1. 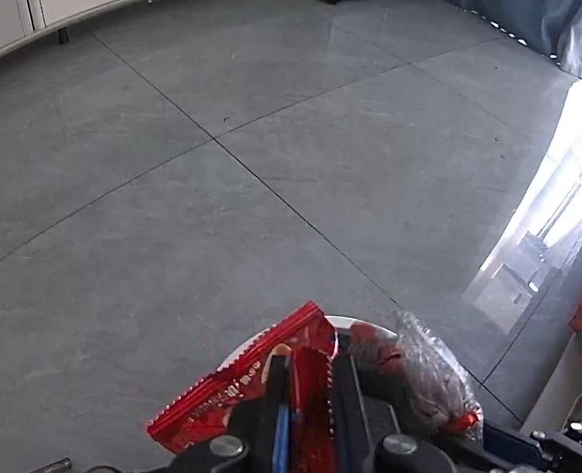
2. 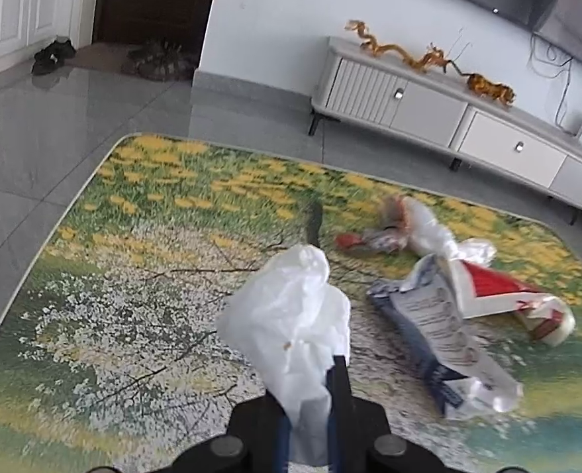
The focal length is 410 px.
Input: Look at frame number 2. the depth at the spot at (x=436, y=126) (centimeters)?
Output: 165.8 cm
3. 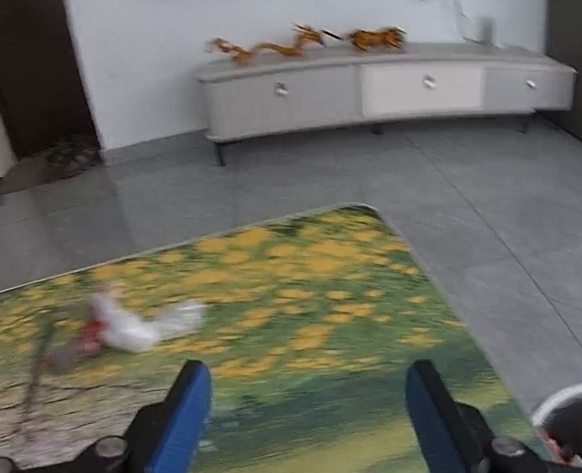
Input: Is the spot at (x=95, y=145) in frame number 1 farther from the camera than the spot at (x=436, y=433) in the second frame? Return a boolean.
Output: true
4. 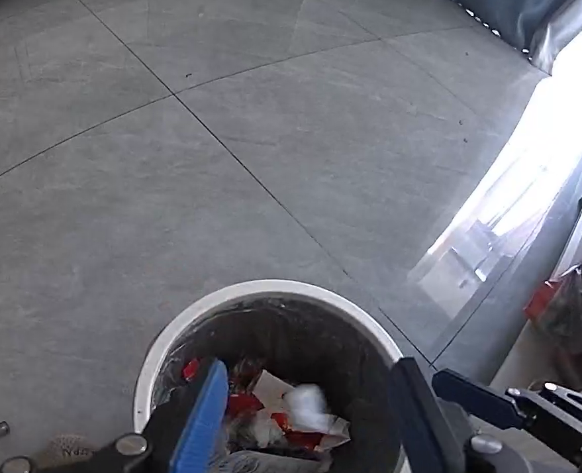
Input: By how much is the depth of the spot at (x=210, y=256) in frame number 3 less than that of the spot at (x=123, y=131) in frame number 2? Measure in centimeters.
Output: 97.2 cm
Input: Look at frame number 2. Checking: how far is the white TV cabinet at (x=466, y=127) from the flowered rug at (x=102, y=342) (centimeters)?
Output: 177.0 cm
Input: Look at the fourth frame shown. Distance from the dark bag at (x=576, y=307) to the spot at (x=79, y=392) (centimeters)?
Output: 80.8 cm
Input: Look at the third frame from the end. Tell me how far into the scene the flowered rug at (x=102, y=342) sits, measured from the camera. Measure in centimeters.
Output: 21.4 cm
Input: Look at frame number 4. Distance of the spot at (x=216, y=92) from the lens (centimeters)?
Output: 93.3 cm
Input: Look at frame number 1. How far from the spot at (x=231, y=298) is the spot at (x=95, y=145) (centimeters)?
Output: 57.4 cm
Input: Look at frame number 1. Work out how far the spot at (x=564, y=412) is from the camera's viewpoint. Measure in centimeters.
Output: 47.6 cm
